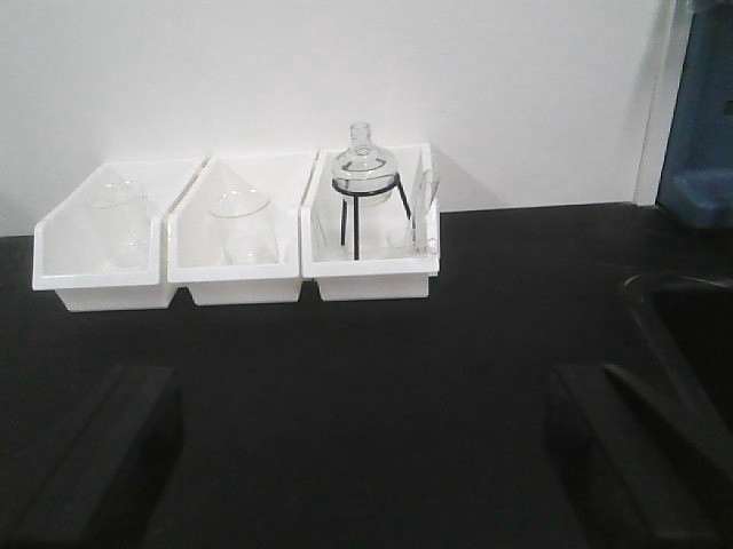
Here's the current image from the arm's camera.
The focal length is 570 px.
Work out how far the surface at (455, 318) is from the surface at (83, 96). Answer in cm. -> About 57.6 cm.
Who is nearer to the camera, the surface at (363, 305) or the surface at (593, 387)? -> The surface at (593, 387).
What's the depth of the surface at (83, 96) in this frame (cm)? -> About 77.0 cm.
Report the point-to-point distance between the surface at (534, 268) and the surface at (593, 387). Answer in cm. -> About 61.6 cm.
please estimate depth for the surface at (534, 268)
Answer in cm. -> About 69.5 cm.
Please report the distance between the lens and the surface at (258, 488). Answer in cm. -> About 47.2 cm.
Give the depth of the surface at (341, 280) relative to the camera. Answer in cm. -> About 65.0 cm.
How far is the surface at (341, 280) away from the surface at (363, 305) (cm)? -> About 4.1 cm.
